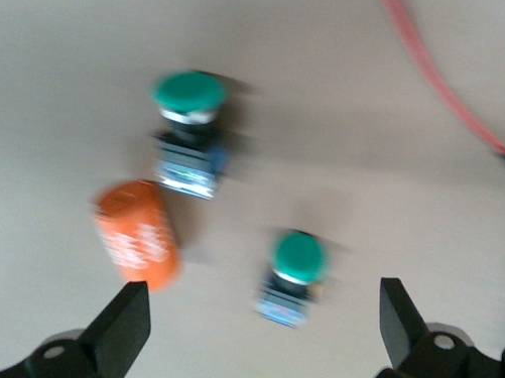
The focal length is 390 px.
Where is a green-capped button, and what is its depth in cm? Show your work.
Pixel: (181, 91)
Edges: (152, 92), (225, 92)
Apparent span = 225 − 152 = 73 px
Real span ≈ 4.1 cm
Distance = focal length × real span ÷ apparent span = 390 × 4.1 ÷ 73 = 21.9 cm
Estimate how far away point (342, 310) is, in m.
0.33
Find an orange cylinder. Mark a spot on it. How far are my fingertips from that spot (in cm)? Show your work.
Where the fingertips would meet: at (266, 288), depth ≈ 16.4 cm
Orange cylinder: at (132, 222), depth ≈ 27.9 cm
Ahead = object depth − fingertip depth = 27.9 − 16.4 = 11.5 cm
Right of the fingertips ≈ -10.4 cm
Down from the fingertips ≈ -0.4 cm
Straight-line distance = √(ahead² + right² + down²) = √(11.5² + (-10.4)² + (-0.4)²) = 15.5 cm
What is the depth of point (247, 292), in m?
0.35
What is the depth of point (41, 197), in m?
0.35
